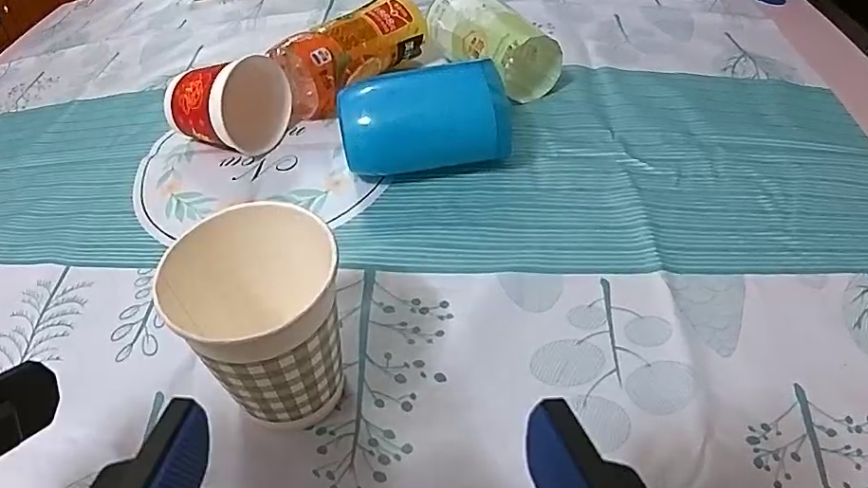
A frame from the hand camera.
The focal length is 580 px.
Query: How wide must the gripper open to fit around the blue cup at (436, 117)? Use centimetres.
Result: approx. 6.4 centimetres
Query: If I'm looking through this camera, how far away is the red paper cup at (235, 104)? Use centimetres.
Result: approx. 37.2 centimetres
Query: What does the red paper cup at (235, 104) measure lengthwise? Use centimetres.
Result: approx. 9.1 centimetres
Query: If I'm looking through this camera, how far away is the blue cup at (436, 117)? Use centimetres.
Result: approx. 33.2 centimetres
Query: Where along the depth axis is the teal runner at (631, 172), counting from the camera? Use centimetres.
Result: approx. 34.4 centimetres
